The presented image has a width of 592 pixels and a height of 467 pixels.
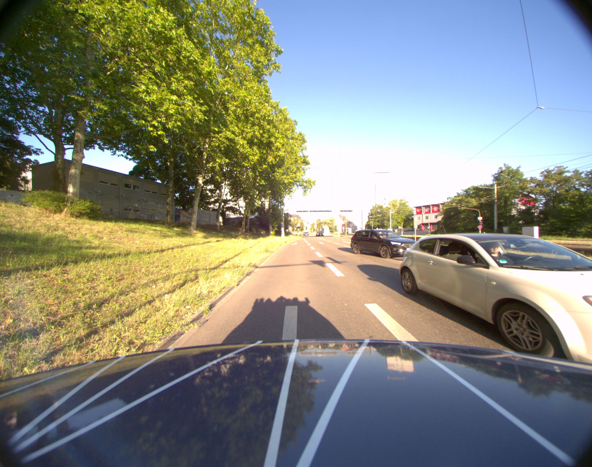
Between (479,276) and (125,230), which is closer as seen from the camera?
(479,276)

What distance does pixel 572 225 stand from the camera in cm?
3086

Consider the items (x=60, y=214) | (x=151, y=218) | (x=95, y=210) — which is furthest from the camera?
(x=151, y=218)

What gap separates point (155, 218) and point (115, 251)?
24.5m

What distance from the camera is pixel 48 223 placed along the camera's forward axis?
29.4ft

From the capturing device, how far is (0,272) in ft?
15.0

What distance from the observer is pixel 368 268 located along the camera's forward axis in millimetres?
9223

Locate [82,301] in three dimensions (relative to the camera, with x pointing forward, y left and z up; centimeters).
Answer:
(434, 448, -137)

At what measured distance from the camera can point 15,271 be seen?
4.74m

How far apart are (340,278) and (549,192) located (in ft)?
168

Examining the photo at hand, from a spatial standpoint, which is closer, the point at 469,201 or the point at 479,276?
the point at 479,276

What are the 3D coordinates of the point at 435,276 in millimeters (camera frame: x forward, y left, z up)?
(3915, -2599, -775)

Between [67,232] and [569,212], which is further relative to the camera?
[569,212]

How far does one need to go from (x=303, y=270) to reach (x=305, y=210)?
33.2 metres

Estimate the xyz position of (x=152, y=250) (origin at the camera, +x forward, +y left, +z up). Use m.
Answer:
(10.18, 7.07, -0.70)

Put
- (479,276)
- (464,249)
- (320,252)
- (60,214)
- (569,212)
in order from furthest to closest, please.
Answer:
(569,212) > (320,252) > (60,214) > (464,249) > (479,276)

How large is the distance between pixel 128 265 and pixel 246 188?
16.7 meters

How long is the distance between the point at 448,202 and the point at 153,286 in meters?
64.3

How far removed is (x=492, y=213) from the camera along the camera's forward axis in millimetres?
47850

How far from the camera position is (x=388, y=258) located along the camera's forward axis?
12351mm

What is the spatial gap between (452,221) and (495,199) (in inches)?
453

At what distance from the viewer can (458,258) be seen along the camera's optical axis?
4.06m

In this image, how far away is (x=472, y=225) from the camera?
48312 millimetres
